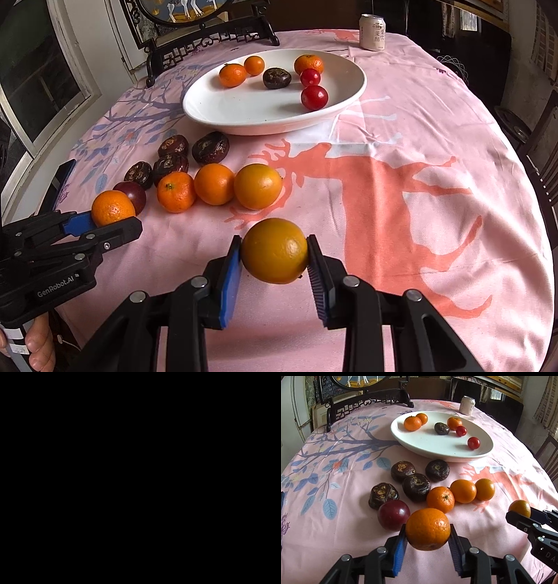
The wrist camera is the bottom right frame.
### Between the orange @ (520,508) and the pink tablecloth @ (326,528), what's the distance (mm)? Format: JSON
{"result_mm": 275}

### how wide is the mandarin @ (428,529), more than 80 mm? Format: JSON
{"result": false}

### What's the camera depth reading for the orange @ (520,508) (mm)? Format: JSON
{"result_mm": 131}

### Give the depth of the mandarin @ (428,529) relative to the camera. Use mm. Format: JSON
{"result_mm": 93}

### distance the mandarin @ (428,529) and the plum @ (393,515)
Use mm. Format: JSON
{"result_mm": 53}

